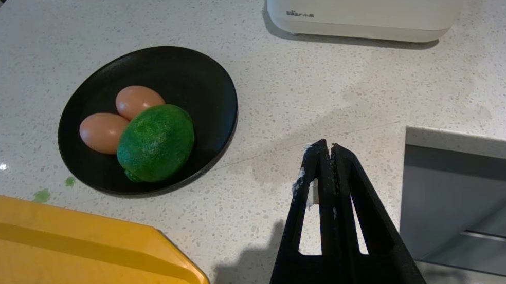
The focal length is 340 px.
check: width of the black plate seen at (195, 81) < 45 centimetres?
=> yes
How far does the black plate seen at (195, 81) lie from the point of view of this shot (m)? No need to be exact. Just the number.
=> 0.42
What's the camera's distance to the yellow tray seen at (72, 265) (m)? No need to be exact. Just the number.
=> 0.33
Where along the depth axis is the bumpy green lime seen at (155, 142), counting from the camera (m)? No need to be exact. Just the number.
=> 0.32
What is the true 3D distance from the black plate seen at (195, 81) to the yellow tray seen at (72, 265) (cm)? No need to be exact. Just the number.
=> 24
